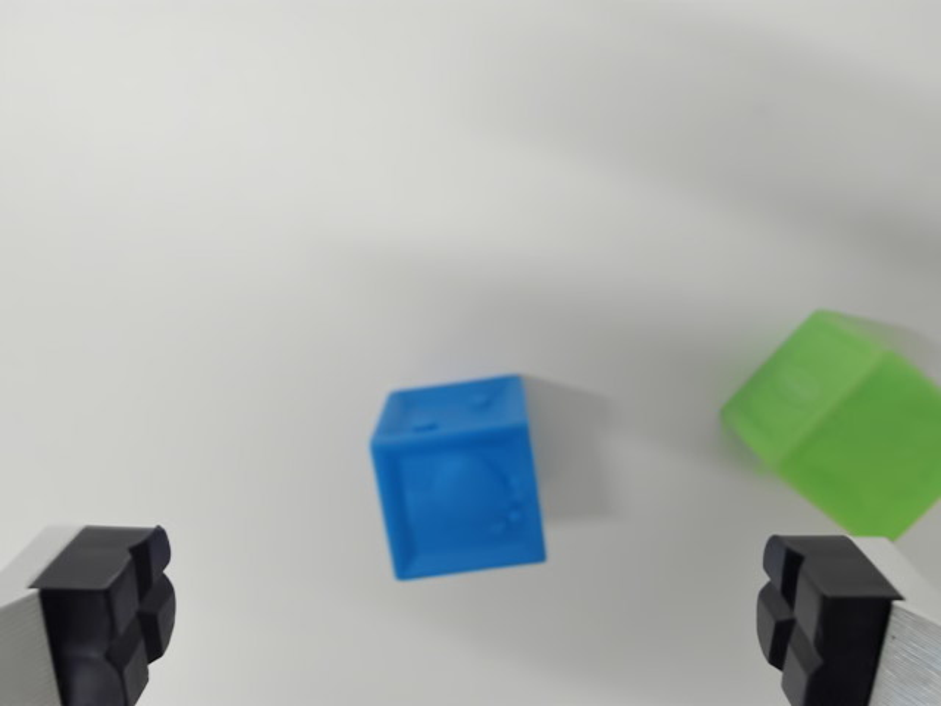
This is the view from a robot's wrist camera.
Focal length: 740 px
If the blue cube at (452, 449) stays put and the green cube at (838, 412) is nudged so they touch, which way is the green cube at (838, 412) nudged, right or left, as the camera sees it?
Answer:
left
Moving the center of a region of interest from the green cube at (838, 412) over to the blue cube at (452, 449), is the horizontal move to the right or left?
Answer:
left
